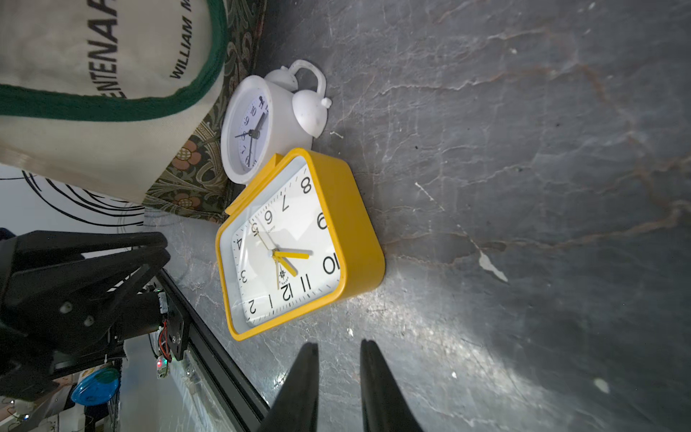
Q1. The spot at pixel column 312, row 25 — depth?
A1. About 0.214 m.

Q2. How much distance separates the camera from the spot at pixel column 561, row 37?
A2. About 0.108 m.

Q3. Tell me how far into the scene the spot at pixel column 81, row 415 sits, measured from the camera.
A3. About 0.926 m.

